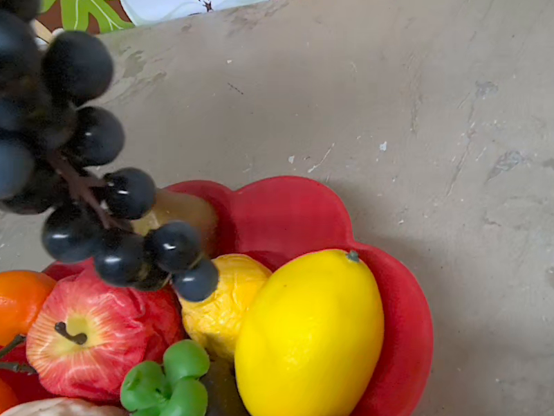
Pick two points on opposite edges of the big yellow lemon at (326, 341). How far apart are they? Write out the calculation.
True size: about 6.4 cm
Edges: (238, 333), (381, 347)
Size in pixels = sqrt((381 - 238)^2 + (347 - 333)^2) = 144 px
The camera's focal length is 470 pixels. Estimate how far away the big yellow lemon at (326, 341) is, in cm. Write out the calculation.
Depth = focal length * true size / size in pixels = 470 * 6.4 / 144 = 20.9 cm
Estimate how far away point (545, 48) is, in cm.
35.0
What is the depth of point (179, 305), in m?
0.250
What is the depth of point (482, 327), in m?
0.244
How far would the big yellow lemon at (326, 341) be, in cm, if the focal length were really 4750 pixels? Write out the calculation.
Depth = focal length * true size / size in pixels = 4750 * 6.4 / 144 = 211.1 cm
